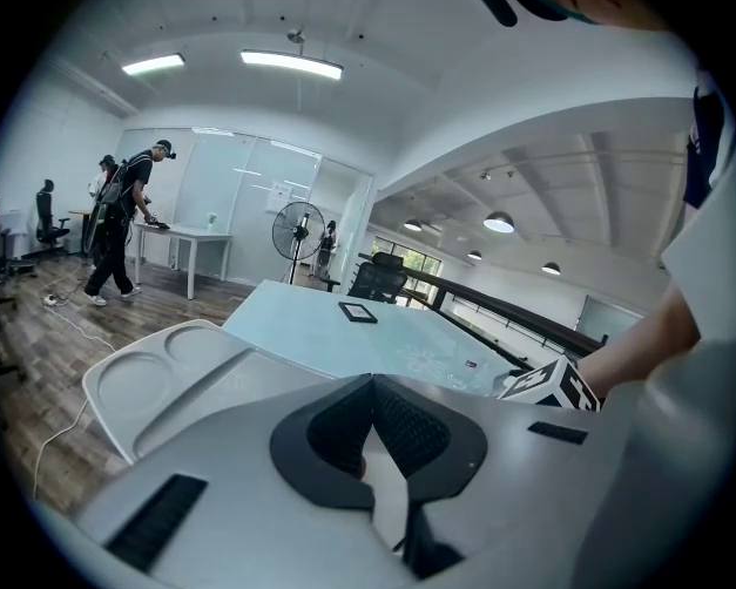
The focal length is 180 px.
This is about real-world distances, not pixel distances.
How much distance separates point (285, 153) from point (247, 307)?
3.235 meters

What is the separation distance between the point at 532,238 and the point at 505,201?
1.918 metres

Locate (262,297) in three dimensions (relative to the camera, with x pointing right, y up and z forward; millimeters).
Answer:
(-381, -11, 586)

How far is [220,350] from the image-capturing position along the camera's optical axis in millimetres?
188

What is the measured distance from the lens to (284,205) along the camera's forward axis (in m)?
2.634

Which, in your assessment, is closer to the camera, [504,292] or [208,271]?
[208,271]

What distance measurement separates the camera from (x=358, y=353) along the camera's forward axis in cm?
45.4

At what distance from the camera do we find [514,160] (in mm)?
2207

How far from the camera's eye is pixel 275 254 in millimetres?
2814

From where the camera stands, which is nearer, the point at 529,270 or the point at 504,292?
the point at 529,270

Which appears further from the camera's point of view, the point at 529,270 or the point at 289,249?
the point at 529,270

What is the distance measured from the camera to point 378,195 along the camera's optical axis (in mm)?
3269

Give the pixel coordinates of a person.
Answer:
[121, 223]

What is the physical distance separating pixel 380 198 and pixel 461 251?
12.873 ft

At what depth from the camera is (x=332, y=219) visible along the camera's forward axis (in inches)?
163.25

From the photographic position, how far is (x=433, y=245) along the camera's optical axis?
5.791 metres

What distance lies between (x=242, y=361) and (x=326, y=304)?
1.758ft

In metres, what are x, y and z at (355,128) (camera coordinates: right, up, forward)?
(-0.240, 2.997, 2.480)
